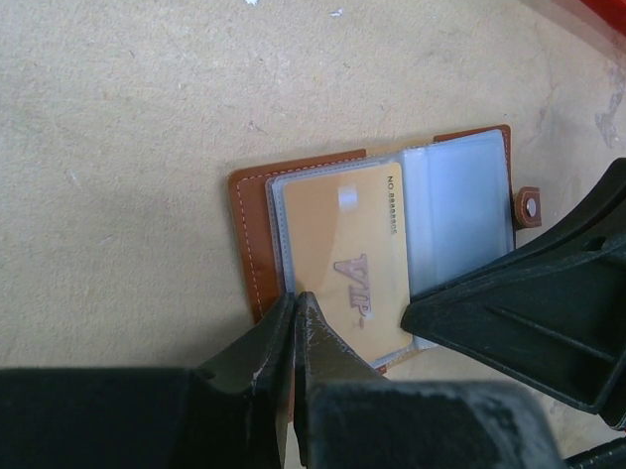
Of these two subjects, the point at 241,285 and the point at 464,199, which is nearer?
the point at 241,285

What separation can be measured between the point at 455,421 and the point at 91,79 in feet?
0.432

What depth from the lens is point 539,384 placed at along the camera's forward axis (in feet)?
0.504

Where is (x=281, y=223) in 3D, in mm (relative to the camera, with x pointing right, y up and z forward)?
(-12, 4, 143)

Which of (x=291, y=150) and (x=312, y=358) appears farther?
(x=291, y=150)

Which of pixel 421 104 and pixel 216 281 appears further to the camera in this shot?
pixel 421 104

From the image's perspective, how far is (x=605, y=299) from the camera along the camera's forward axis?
0.481 feet

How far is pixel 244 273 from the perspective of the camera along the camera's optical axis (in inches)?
5.69

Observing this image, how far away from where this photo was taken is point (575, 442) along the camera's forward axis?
0.291 m

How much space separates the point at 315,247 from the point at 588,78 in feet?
0.787

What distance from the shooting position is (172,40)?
0.126 metres

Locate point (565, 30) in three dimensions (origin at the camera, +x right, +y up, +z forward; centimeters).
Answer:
(15.8, 12.8, 23.8)

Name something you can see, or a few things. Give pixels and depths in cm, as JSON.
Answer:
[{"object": "brown card holder", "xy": [247, 234], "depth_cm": 14.1}, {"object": "golden credit card", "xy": [341, 253], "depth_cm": 15.6}]

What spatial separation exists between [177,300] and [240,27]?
100 mm

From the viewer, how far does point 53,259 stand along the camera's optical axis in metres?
0.116

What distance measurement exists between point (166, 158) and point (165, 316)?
0.054 meters

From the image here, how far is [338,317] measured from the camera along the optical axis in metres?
0.159

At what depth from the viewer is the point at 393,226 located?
166 millimetres
